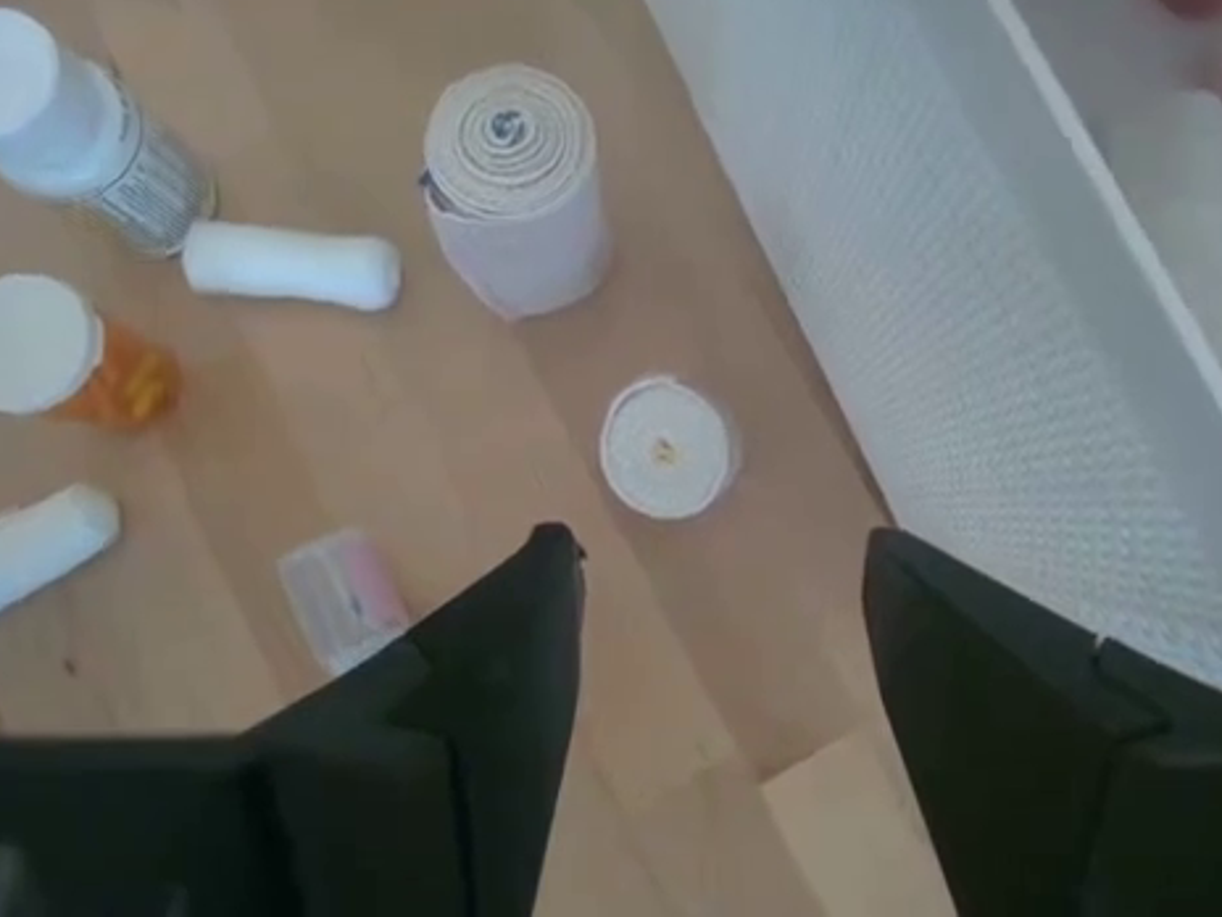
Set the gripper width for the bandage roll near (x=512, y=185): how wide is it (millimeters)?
53 millimeters
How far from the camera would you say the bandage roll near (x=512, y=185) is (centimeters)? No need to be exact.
25 centimeters
